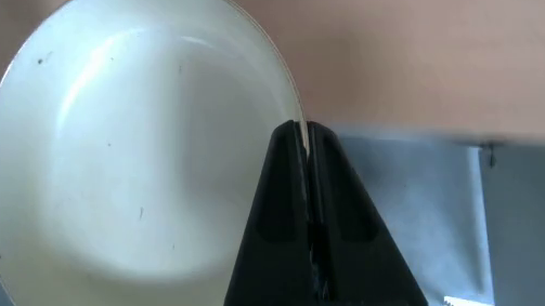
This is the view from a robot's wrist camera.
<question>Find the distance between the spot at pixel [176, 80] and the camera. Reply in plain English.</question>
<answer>From the lens, the spot at pixel [176, 80] is about 16.7 centimetres away.</answer>
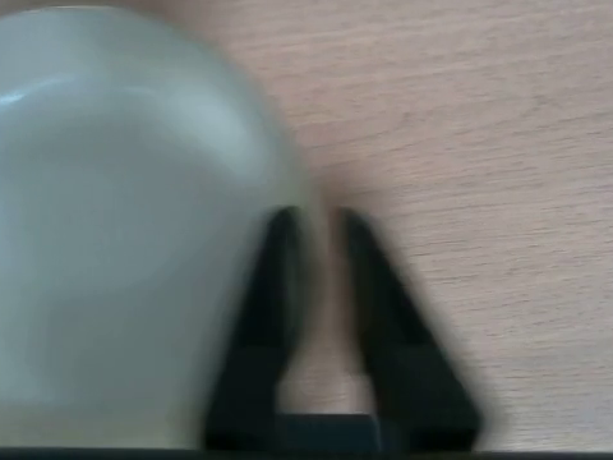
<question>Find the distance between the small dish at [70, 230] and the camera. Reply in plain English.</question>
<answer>From the lens, the small dish at [70, 230] is about 14.0 centimetres away.</answer>
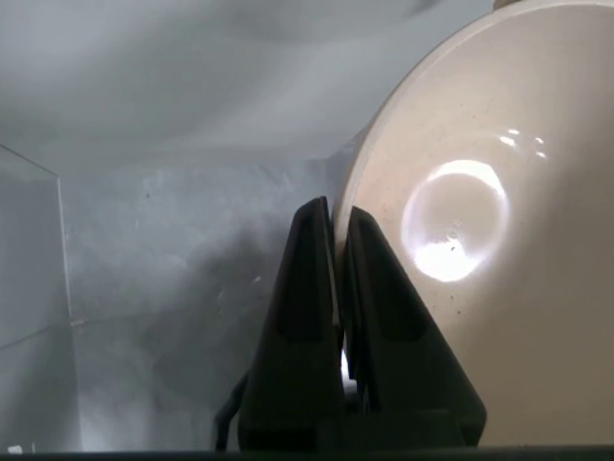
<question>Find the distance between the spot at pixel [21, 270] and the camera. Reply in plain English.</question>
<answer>From the lens, the spot at pixel [21, 270] is about 49.7 centimetres away.</answer>
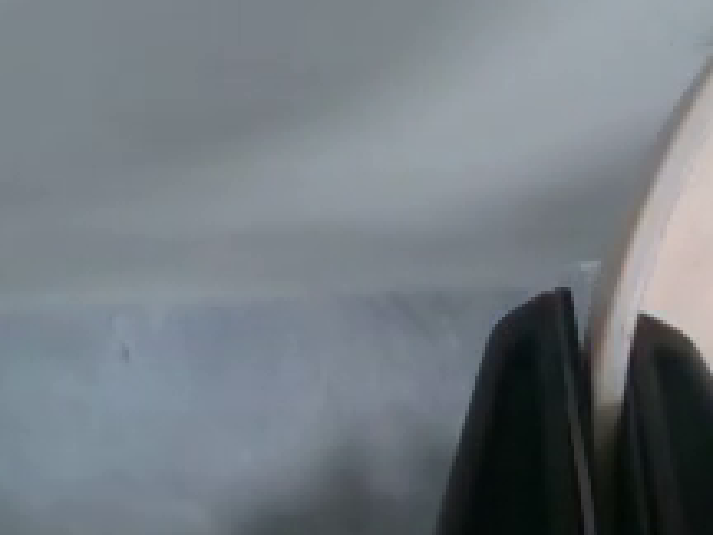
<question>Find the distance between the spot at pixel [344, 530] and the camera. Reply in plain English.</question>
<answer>From the lens, the spot at pixel [344, 530] is about 77.1 centimetres away.</answer>
